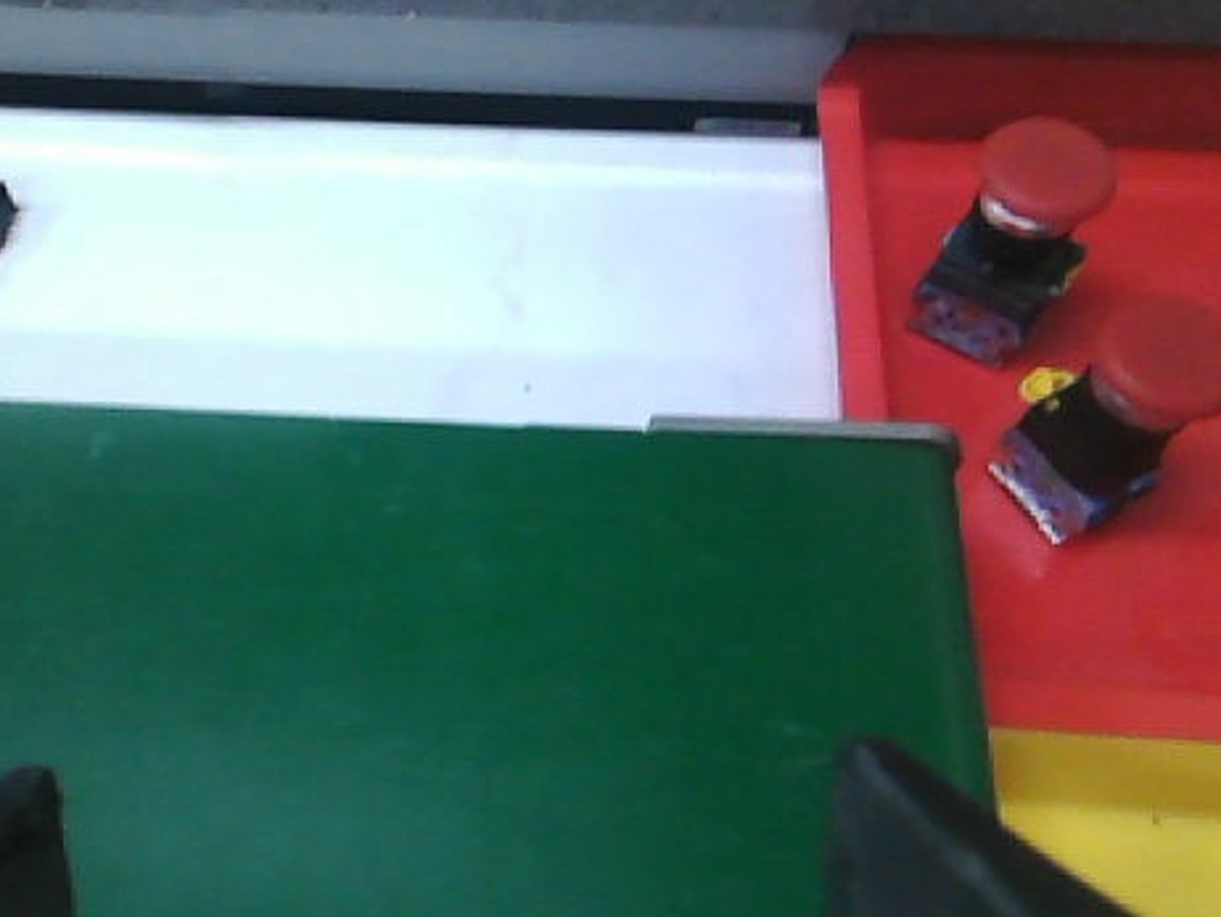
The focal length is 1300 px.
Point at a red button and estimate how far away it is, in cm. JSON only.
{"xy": [1045, 170], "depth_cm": 36.7}
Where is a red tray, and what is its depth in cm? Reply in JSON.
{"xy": [1145, 627], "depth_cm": 37.9}
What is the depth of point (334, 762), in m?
0.301
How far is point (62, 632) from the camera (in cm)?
31.9
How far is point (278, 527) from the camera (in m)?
0.331
